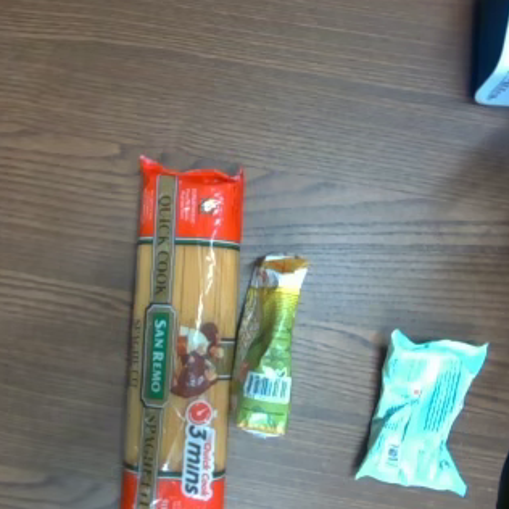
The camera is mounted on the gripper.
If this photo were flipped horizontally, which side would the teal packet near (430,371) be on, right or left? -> Left.
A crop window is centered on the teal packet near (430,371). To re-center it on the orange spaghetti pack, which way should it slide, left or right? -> Left.
